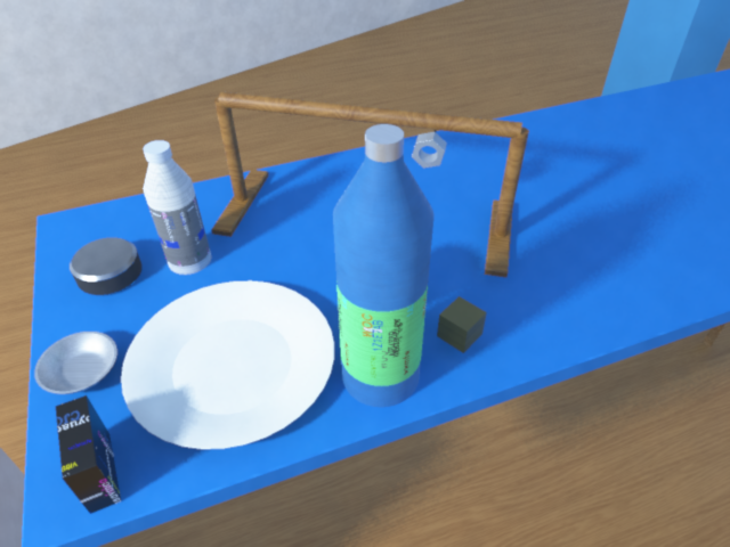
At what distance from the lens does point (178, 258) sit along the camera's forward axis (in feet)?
2.504

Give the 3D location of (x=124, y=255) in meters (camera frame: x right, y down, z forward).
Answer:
(-0.318, -0.023, 0.760)

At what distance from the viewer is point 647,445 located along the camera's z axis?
158.4 cm

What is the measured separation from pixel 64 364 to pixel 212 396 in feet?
0.614

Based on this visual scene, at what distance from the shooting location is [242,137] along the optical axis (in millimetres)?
2784

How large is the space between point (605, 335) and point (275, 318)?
0.404m

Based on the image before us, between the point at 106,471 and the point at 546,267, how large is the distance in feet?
1.916

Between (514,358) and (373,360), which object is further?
(514,358)

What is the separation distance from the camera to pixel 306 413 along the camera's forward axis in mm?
624

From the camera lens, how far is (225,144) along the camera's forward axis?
81.3 centimetres

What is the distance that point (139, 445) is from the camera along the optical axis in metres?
0.599

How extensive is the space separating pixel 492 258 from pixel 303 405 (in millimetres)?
337

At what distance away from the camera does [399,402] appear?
24.86 inches

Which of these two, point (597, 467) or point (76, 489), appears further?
point (597, 467)

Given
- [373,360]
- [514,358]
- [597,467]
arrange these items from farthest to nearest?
1. [597,467]
2. [514,358]
3. [373,360]

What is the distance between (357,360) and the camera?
0.584 metres

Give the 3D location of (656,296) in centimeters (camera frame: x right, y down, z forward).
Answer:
(37.8, 3.0, 74.5)

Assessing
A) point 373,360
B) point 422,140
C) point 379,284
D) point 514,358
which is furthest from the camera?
point 422,140

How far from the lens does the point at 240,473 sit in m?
0.575

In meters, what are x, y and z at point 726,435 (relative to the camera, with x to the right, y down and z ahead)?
(1.007, 0.453, 1.602)

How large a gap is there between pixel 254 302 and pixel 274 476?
0.227 meters

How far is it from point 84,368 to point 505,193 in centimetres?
56.4
